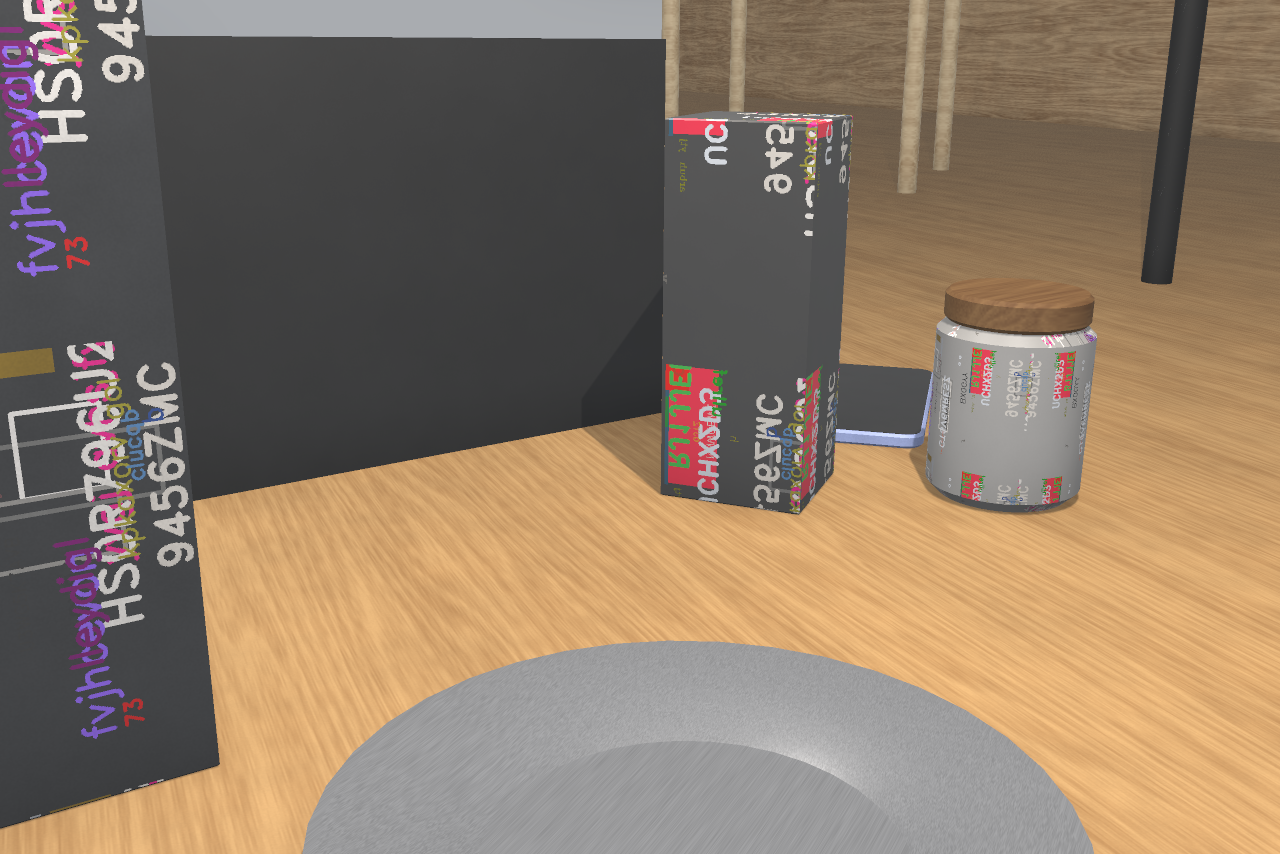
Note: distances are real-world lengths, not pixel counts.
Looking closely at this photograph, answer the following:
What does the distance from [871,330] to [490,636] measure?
1.948 ft

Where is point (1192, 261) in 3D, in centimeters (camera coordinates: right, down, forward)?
(58.0, -17.4, 133.6)

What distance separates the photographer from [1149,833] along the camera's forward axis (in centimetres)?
37.1

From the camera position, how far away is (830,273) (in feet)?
2.024

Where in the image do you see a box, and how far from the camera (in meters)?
[752, 305], 0.597 meters

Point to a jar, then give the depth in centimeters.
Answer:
(1011,393), 60.0 centimeters

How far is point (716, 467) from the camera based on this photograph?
0.626m

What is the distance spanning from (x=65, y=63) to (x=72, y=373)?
82mm

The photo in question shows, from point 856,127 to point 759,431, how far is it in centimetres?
287.9

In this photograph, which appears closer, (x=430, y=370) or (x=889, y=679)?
(x=889, y=679)

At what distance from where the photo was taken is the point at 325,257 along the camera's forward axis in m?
0.638

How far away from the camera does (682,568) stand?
21.81 inches

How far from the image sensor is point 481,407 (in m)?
0.710

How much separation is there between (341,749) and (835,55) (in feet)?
14.379

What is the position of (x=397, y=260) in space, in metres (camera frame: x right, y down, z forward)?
(-0.126, -0.086, 0.660)

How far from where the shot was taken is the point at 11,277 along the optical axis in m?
0.334

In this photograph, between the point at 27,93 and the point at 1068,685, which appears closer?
the point at 27,93

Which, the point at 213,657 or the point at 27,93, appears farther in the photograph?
the point at 213,657

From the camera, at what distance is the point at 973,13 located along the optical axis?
3807mm
